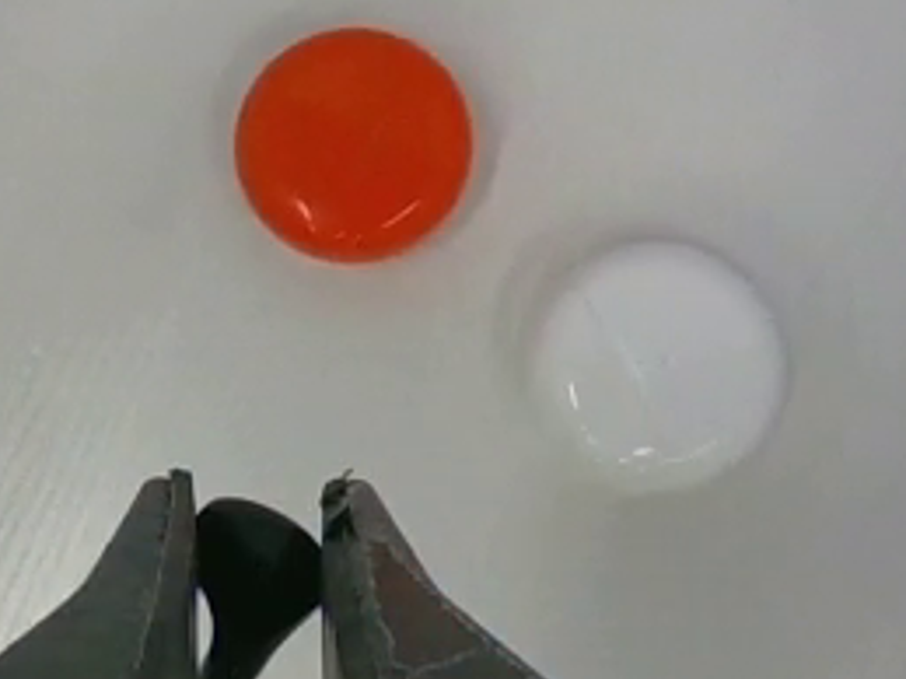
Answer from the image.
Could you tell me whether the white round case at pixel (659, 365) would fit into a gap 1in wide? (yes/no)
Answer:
No
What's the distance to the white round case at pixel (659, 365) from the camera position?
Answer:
I'd say 10.4in.
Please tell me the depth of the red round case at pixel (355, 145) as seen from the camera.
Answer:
Somewhere near 10.9in.
